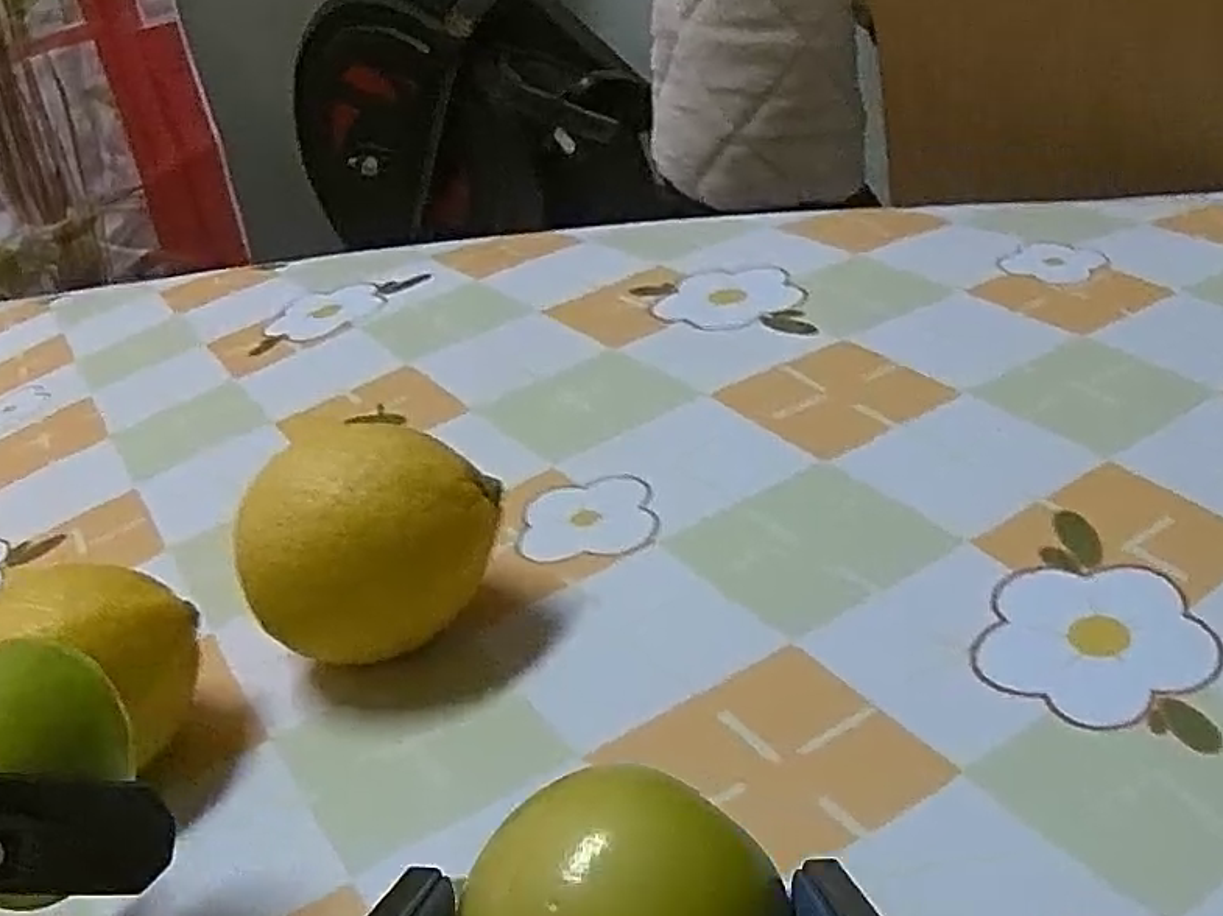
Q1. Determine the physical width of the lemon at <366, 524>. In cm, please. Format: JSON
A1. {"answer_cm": 6.0}

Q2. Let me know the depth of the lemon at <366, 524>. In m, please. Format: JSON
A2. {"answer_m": 0.253}

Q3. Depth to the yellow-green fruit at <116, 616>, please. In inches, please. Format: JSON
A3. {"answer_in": 9.6}

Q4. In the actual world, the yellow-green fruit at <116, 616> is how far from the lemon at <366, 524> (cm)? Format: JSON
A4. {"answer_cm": 6.1}

